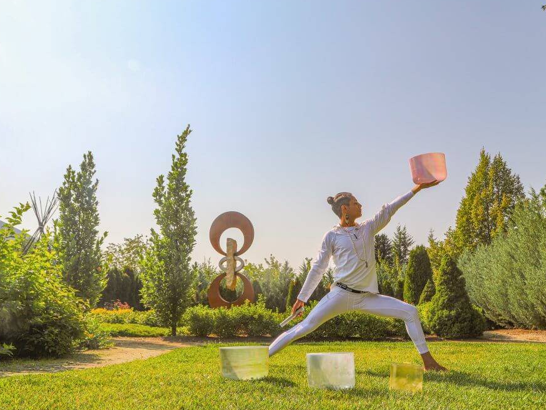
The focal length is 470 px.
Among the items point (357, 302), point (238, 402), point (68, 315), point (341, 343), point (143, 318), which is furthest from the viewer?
point (143, 318)

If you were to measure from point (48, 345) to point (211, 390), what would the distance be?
4.80 metres

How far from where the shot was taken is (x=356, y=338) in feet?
38.4

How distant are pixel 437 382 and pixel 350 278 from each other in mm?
1313

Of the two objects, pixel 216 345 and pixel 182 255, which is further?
pixel 182 255

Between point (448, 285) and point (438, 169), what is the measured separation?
791 cm

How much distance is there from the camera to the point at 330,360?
4.22m

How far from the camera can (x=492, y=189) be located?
3346cm

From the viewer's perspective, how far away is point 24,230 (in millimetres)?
7998

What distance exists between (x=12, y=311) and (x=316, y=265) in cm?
481

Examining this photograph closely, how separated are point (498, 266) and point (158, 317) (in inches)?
412

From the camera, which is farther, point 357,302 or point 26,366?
point 26,366

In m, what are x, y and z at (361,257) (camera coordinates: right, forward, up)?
(0.96, 5.11, -0.57)

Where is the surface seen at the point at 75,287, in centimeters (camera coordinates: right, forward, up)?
(-477, 1167, -199)

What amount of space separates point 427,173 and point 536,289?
394 inches

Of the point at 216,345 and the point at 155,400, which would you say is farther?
the point at 216,345

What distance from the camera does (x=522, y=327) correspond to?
14616 millimetres

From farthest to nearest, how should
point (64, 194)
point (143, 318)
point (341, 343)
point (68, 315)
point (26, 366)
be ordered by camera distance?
1. point (143, 318)
2. point (64, 194)
3. point (341, 343)
4. point (68, 315)
5. point (26, 366)

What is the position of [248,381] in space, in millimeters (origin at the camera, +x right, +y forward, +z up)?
(-235, 4620, -1716)

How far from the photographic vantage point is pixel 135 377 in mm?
5211

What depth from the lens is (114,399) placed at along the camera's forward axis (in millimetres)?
4068

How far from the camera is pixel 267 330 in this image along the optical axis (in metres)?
11.7

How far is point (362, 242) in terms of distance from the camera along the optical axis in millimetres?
5189
